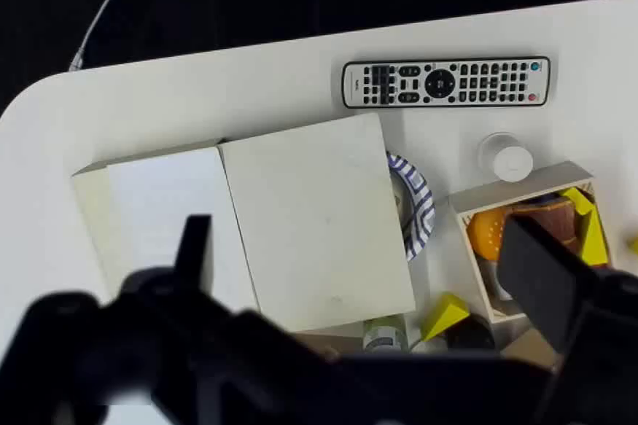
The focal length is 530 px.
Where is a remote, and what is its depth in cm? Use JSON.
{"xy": [480, 82], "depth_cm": 54.5}
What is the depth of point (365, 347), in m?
0.592
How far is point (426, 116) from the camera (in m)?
0.579
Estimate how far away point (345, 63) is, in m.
0.569
